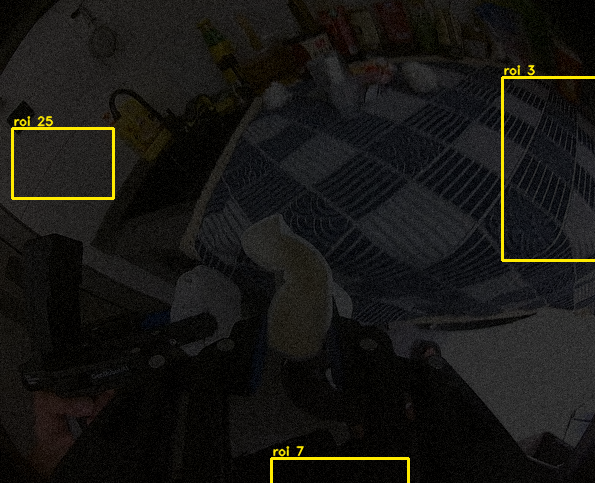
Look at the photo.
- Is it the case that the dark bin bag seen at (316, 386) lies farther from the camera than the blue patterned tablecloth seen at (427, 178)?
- Yes
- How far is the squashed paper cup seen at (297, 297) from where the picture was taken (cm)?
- 10.2 cm or so.
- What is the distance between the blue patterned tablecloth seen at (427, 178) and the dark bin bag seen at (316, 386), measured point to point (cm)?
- The distance is about 52.9 cm.
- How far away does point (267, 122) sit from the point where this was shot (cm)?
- That's 36.3 cm.
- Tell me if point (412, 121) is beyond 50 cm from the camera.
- No
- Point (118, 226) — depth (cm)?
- Somewhere near 52.3 cm.
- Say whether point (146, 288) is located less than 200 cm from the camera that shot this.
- Yes
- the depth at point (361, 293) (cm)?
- I'd say 32.4 cm.
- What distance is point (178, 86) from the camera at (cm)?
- Point (178, 86) sits about 54.3 cm away.
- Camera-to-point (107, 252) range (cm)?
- That's 51.6 cm.
